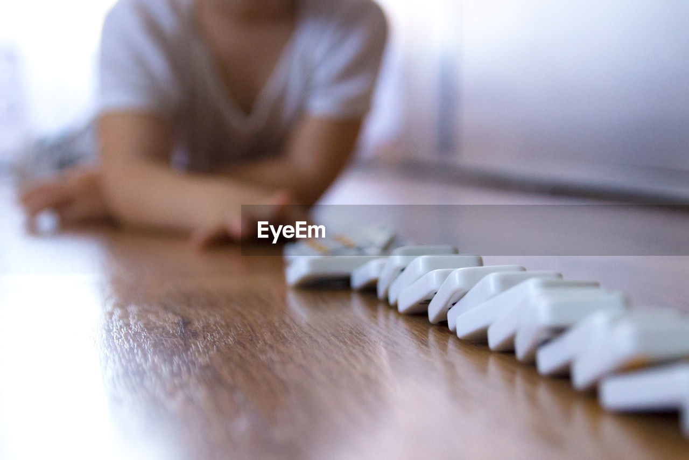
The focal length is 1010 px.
depth from camera for the white domino at (508, 302)
0.288 metres.

